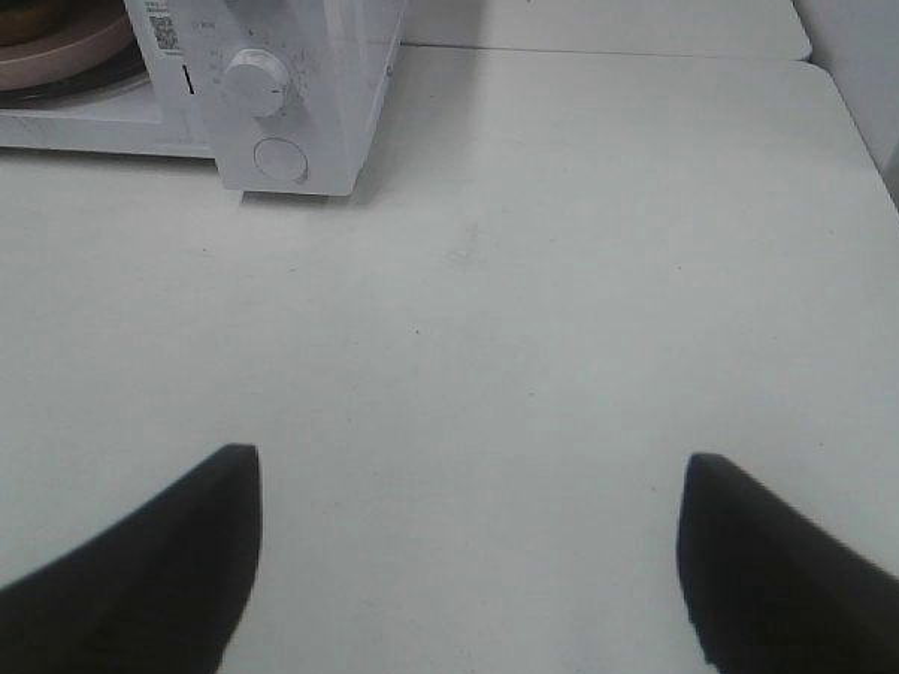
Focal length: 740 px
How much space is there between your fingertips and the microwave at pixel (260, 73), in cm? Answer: 38.3 centimeters
